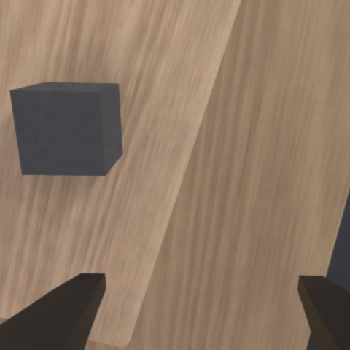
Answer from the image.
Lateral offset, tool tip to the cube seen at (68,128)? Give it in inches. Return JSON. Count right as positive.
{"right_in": -3.1}
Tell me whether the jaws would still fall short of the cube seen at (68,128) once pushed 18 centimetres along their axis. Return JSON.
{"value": false}
